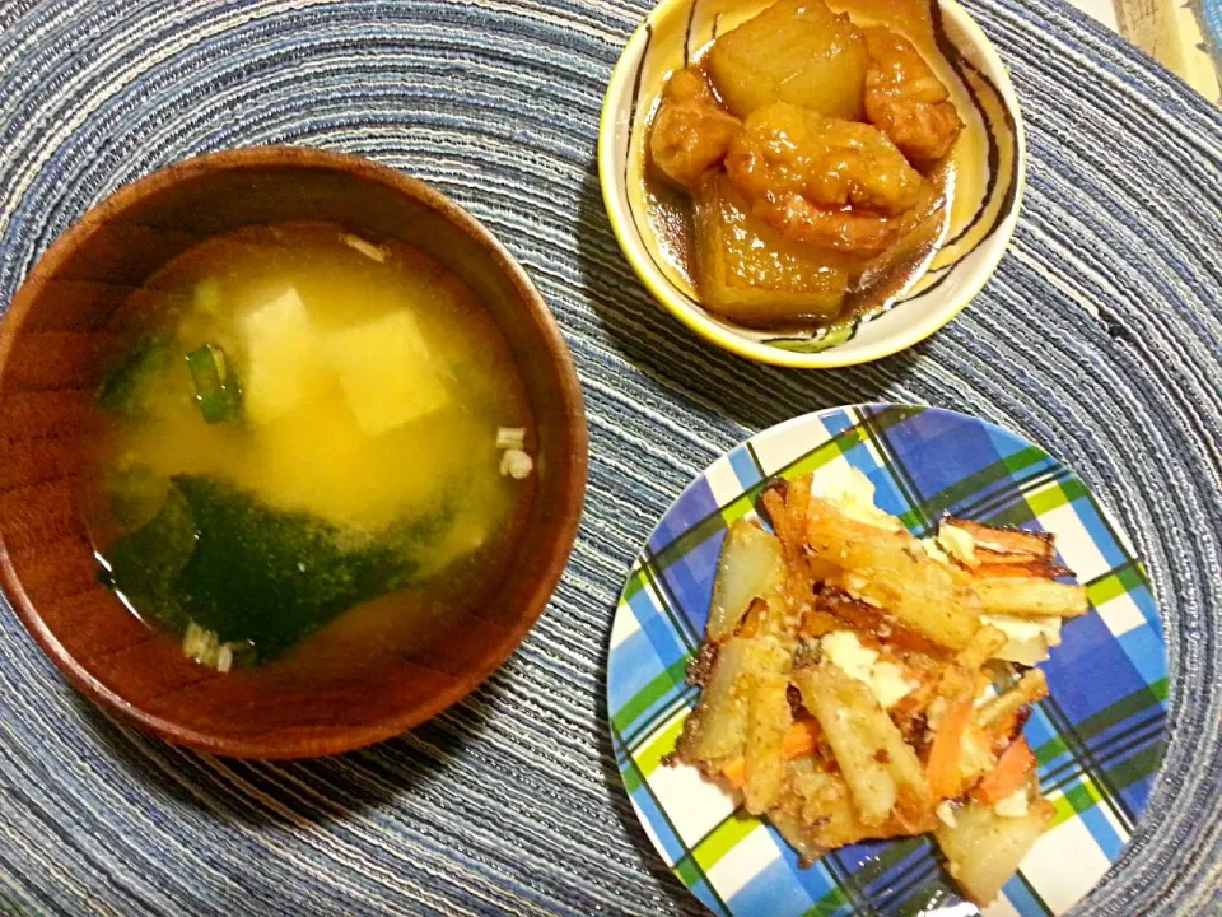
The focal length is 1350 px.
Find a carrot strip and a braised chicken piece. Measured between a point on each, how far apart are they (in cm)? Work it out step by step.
Carrot strip: at (948, 752), depth ≈ 29.5 cm
Braised chicken piece: at (822, 178), depth ≈ 28.3 cm
Gap across the image ≈ 12.6 cm
Depth gap = 29.5 - 28.3 = 1.2 cm
Straight-line distance = √(gap across the image² + depth gap²) = √(12.6² + 1.2²) = 12.7 cm
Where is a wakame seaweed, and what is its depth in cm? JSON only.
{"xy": [259, 564], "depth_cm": 27.6}
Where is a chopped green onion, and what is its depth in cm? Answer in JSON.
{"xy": [214, 383], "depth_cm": 27.7}
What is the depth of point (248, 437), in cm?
27.8
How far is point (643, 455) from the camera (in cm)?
31.5
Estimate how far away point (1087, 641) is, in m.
0.308
